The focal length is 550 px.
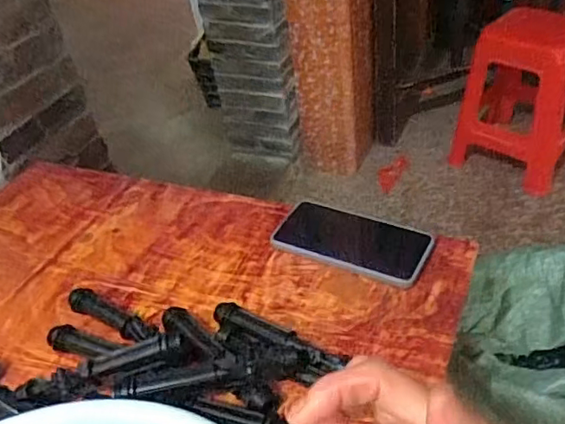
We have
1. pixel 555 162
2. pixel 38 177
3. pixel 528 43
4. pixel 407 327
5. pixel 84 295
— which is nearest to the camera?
pixel 407 327

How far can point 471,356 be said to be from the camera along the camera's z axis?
71.0cm

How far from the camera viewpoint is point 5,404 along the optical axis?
16.97 inches

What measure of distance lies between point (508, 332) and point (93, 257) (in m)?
0.550

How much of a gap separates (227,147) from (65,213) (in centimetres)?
105.1

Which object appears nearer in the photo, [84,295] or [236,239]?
[84,295]

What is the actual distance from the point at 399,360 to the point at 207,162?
52.20 inches

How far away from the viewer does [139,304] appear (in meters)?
0.568

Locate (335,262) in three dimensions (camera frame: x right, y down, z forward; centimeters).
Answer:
(5.7, 5.3, 56.8)

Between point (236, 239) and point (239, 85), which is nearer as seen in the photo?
point (236, 239)

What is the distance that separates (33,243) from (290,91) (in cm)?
109.6

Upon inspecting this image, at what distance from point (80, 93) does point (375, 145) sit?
1.127 metres

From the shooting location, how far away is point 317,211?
0.617 m

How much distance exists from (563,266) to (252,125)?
1.126 meters

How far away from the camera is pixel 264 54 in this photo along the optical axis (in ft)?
5.141

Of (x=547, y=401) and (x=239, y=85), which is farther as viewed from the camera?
(x=239, y=85)

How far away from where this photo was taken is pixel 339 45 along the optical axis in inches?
61.38

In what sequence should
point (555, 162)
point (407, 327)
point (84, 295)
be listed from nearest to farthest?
point (407, 327), point (84, 295), point (555, 162)

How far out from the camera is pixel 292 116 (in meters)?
1.696

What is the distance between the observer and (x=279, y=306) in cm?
54.2

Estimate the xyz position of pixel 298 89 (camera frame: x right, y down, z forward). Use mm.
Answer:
(57, -353, 1643)

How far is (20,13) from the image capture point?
0.826 m

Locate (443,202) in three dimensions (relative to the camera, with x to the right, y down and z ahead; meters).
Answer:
(0.491, -0.026, 1.628)
